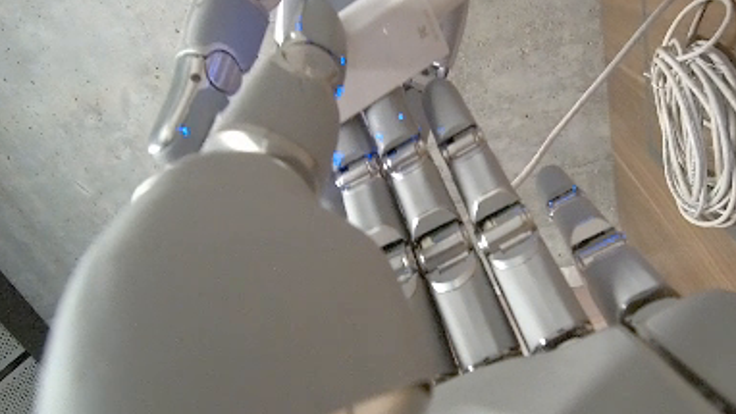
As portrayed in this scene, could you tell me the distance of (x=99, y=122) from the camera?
1006mm

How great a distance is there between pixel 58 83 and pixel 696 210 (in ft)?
3.70

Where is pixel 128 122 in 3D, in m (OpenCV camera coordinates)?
(-0.479, -0.153, 0.992)

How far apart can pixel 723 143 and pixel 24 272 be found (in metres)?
1.50

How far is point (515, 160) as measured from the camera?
864 millimetres

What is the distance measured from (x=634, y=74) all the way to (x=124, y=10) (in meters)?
0.89

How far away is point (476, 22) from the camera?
30.99 inches

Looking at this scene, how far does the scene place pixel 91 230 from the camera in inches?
44.77

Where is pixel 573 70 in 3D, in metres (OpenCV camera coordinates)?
(0.389, -0.236, 0.779)

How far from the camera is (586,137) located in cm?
80.7

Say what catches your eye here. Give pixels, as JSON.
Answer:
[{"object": "small white plastic connector", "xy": [390, 24]}]

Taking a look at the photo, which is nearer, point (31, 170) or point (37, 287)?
point (31, 170)

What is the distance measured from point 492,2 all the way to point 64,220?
3.484 feet

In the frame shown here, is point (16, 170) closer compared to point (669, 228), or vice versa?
point (669, 228)

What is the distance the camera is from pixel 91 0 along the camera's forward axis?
905mm

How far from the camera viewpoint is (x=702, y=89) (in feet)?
1.10

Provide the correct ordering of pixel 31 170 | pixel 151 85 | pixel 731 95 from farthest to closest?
1. pixel 31 170
2. pixel 151 85
3. pixel 731 95

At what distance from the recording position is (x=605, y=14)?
700 millimetres
